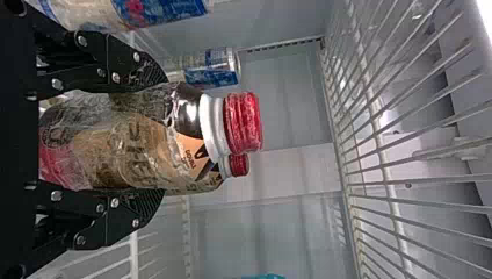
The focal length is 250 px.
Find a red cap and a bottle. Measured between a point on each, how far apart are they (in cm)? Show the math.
Red cap: pixel (243, 128), depth ~ 11.9 cm
Bottle: pixel (147, 138), depth ~ 11.9 cm
Gap in the image plane ~ 4.5 cm
Depth gap = 11.9 - 11.9 = 0.0 cm
Distance = sqrt(gap in the image plane**2 + depth gap**2) = sqrt(4.5**2 + 0.0**2) = 4.5 cm
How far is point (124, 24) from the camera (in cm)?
20.5
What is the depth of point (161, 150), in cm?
11.6
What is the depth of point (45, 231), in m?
0.10
